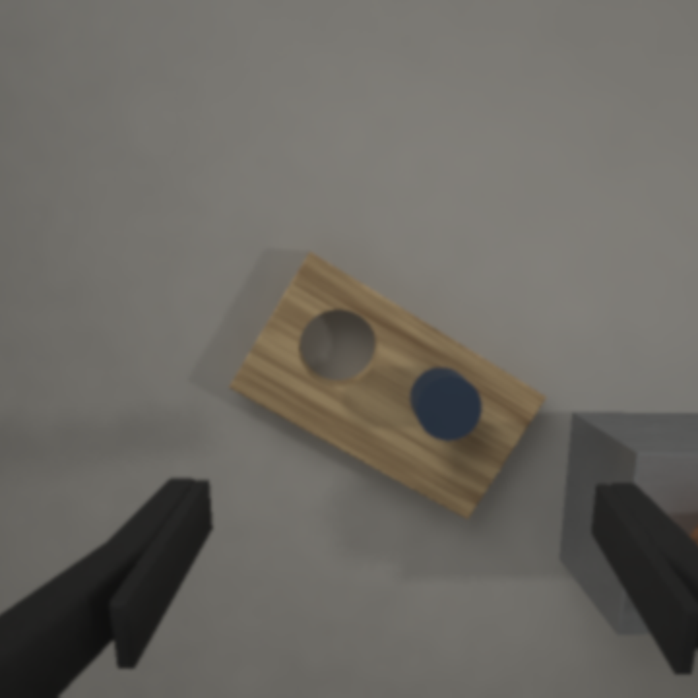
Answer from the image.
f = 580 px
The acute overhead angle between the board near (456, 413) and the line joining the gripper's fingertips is 31 degrees.
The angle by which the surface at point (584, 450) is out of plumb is 0 degrees.
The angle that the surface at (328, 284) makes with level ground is 0 degrees.
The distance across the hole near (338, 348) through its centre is 20mm.
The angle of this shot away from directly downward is 9 degrees.
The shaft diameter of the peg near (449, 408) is 16mm.
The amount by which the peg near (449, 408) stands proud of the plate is 12mm.
